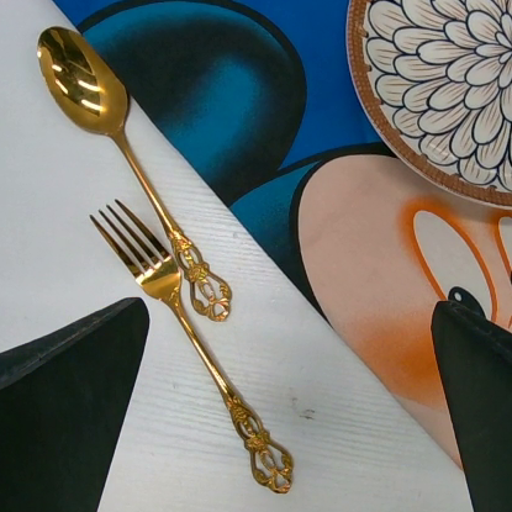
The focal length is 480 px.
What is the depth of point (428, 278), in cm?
29.4
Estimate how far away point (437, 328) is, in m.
0.14
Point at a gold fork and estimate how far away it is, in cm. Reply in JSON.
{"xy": [148, 262], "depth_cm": 29.8}
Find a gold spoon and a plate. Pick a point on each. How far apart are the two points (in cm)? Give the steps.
Gold spoon: at (85, 89), depth ≈ 28.9 cm
Plate: at (507, 77), depth ≈ 29.4 cm
Offset in the image plane ≈ 25.7 cm
Depth offset = 29.4 - 28.9 = 0.5 cm
Distance = √(offset in the image plane² + depth offset²) = √(25.7² + 0.5²) = 25.7 cm
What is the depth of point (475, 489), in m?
0.11
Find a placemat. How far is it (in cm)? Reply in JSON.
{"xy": [222, 42], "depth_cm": 30.6}
